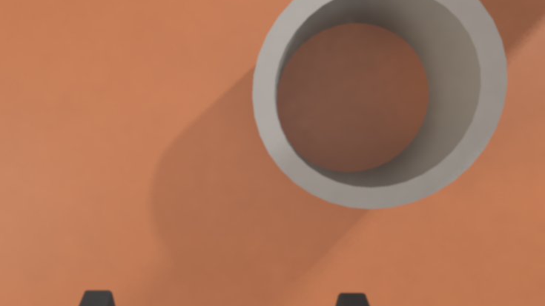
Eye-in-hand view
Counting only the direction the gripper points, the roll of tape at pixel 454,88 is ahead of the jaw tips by 7.6 centimetres.
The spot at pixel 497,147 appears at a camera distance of 17.6 centimetres.
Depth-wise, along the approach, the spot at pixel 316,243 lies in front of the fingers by 7.4 centimetres.
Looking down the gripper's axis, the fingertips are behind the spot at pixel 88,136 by 11.6 centimetres.
